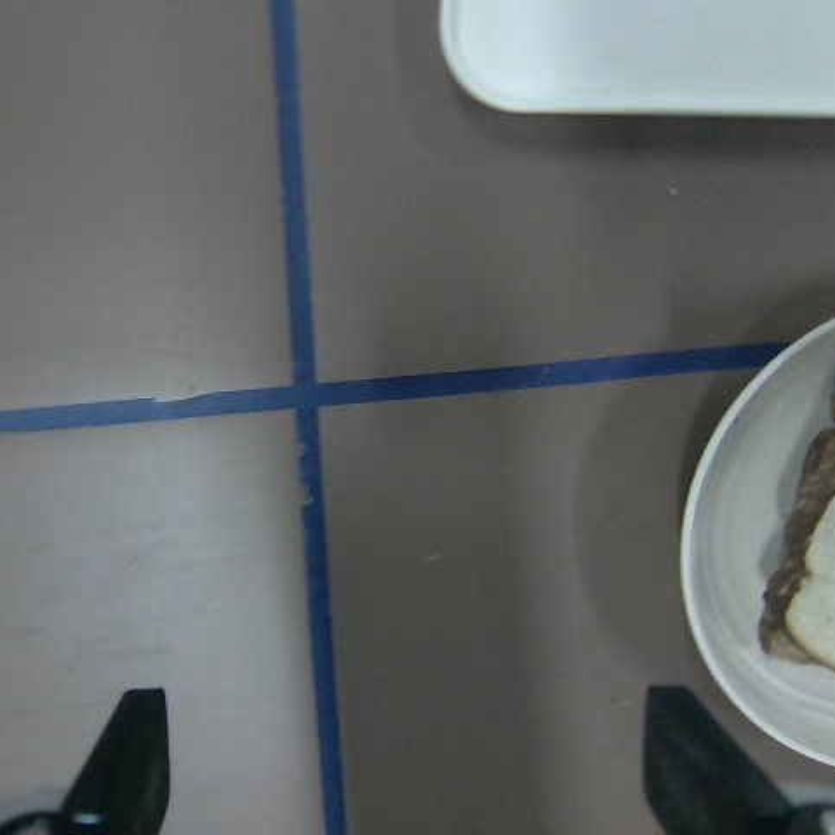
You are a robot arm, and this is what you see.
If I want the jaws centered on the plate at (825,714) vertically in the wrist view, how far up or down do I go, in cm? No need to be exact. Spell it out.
down: nine centimetres
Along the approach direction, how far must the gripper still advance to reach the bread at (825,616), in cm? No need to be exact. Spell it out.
sixteen centimetres
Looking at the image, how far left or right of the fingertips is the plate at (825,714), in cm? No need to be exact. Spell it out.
right: twenty centimetres
